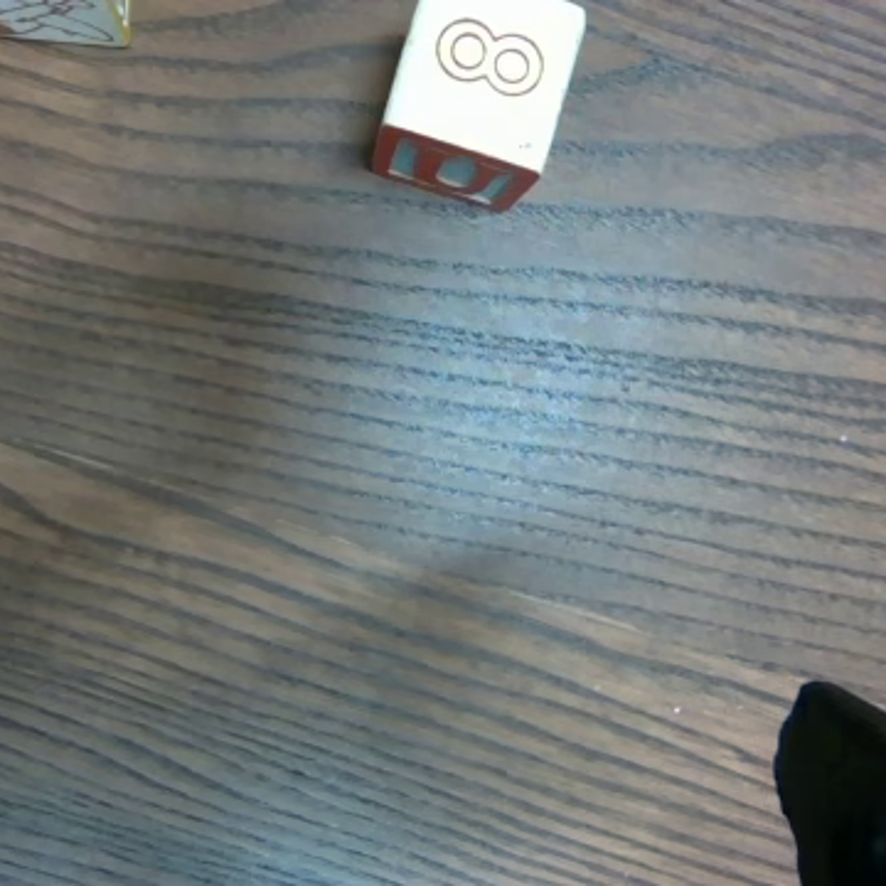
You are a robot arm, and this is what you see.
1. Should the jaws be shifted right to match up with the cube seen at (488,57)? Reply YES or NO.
YES
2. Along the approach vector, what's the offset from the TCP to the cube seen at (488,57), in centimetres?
approx. 8.4cm
